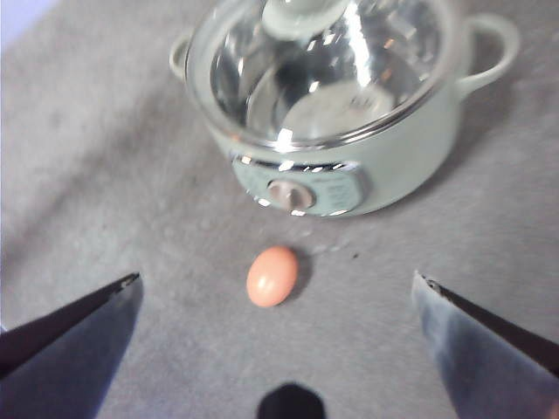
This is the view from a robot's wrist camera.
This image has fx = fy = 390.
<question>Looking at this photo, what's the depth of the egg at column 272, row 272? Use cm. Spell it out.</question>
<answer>thirty-five centimetres</answer>
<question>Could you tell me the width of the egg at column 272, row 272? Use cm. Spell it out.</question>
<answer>four centimetres</answer>
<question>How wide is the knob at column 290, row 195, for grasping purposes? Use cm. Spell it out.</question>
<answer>four centimetres</answer>
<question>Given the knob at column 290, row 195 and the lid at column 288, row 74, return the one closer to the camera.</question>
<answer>the knob</answer>
